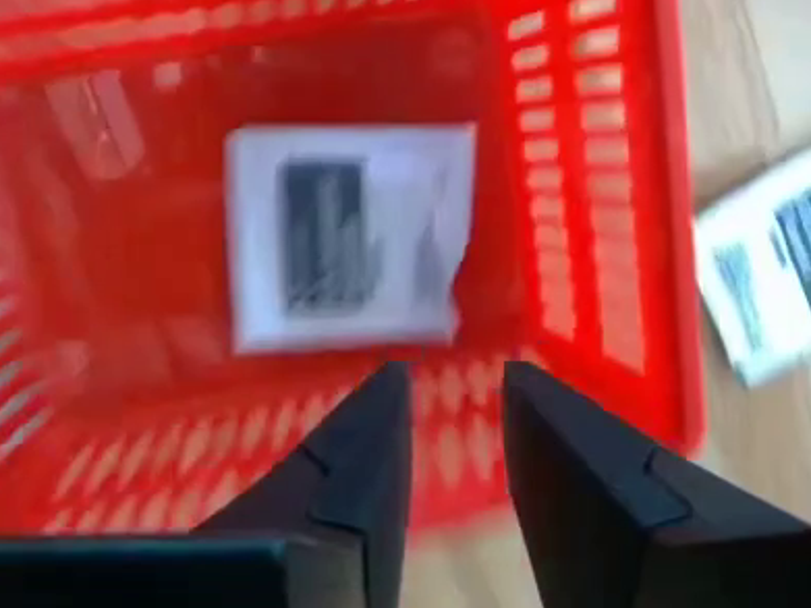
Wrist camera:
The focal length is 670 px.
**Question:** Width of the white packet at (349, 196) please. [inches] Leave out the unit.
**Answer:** 2.4

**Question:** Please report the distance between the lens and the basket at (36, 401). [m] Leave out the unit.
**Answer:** 0.168

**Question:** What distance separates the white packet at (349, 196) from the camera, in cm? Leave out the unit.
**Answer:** 16.7

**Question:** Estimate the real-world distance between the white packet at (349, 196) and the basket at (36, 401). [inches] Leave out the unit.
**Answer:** 3.7

